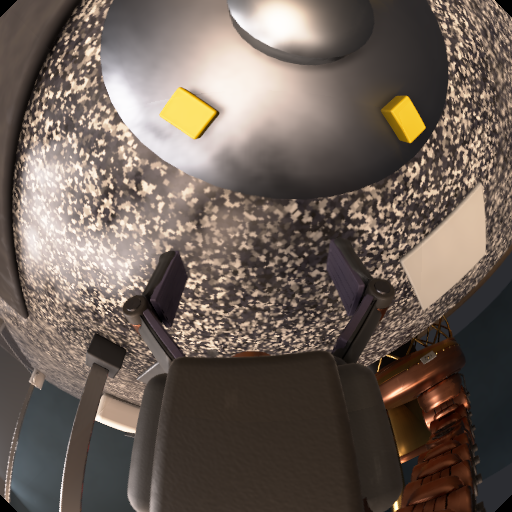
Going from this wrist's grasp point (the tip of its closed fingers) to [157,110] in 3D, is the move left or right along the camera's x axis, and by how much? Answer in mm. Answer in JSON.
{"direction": "left", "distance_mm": 35}

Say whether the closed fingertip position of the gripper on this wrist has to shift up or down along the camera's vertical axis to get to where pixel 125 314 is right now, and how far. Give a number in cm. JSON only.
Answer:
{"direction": "down", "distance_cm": 2.6}

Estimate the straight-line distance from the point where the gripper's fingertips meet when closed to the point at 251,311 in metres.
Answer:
0.096

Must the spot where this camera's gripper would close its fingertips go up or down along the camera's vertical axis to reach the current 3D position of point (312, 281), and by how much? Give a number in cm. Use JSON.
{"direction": "down", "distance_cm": 2.2}

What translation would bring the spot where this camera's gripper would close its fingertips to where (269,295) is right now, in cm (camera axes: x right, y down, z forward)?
(1.3, 3.6, 6.5)

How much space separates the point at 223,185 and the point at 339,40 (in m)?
0.068

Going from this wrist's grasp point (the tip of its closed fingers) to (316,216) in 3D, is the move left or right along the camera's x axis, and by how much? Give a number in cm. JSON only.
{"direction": "right", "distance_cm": 4.6}

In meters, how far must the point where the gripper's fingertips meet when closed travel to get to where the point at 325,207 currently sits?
0.066

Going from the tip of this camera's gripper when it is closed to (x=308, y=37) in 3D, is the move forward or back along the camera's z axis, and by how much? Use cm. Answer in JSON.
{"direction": "back", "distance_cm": 10.1}

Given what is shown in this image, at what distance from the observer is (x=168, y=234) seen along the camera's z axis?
0.518 ft

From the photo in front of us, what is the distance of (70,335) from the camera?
265 millimetres

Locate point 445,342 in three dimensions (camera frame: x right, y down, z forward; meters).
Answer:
(0.542, 0.247, 0.394)

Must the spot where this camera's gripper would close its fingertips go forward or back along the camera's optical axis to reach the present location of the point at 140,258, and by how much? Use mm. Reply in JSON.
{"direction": "forward", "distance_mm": 34}

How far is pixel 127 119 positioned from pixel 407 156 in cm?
11.9

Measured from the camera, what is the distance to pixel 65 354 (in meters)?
0.328

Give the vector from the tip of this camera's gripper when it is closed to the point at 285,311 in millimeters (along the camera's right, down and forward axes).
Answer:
(32, 57, 81)

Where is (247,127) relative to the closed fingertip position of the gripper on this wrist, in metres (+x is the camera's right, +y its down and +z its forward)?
(-0.003, -0.046, -0.073)

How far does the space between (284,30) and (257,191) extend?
0.061 meters

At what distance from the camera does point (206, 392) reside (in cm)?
2.9

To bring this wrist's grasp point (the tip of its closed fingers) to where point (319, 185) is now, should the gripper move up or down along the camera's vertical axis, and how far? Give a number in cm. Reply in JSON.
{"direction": "up", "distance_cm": 3.0}
